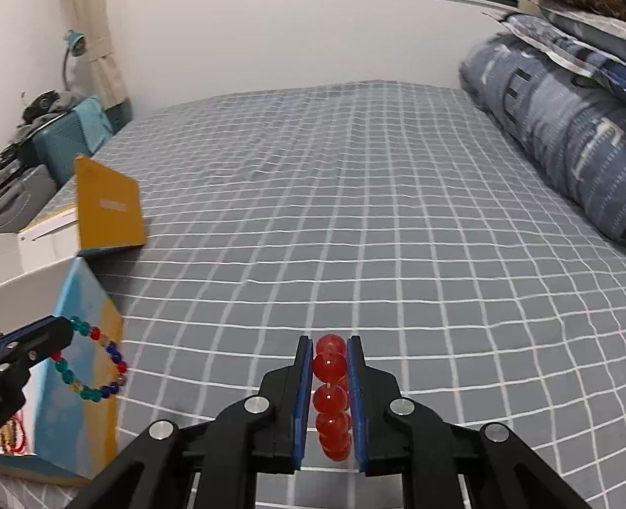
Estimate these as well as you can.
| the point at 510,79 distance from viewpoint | 58.5cm |
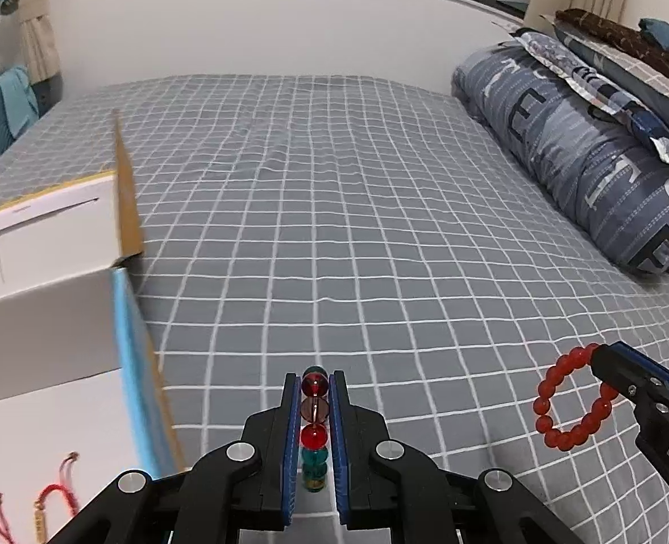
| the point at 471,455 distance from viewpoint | 25.8cm |
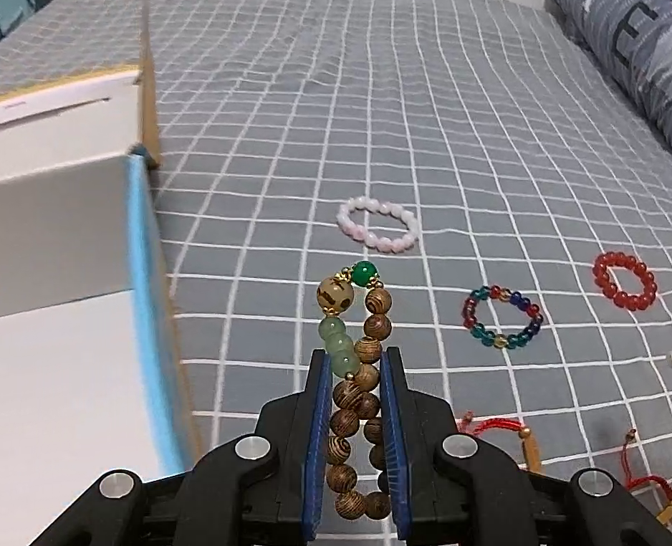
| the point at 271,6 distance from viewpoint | 84.5cm |
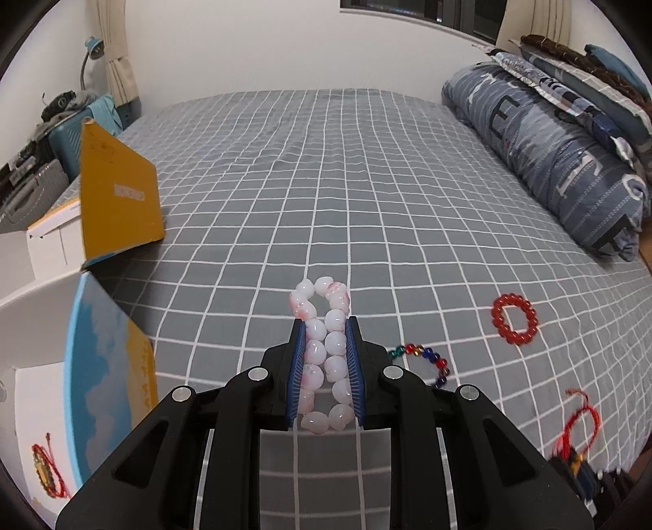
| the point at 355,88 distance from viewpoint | 82.1cm |
